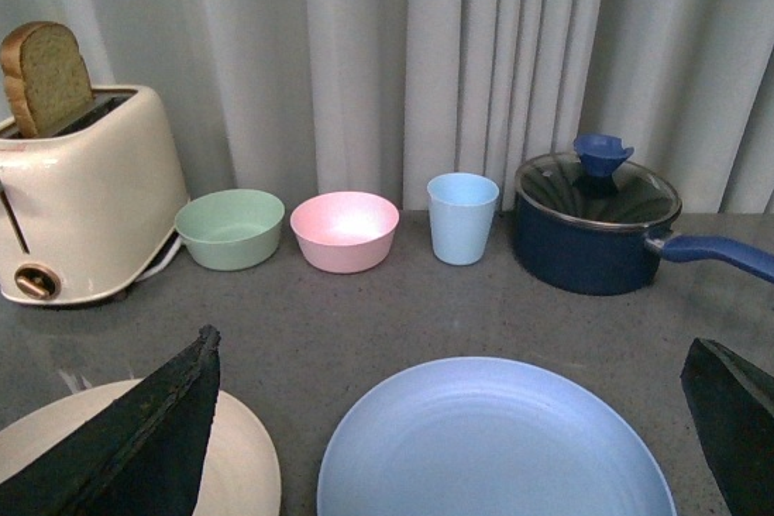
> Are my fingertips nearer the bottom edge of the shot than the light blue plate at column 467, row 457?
No
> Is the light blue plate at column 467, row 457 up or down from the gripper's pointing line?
Down
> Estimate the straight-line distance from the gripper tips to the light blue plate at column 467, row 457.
33 cm
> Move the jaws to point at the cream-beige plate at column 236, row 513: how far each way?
Left: 11 cm and down: 26 cm
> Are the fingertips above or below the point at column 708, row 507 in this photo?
Above
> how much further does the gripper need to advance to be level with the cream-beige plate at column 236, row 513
14 cm
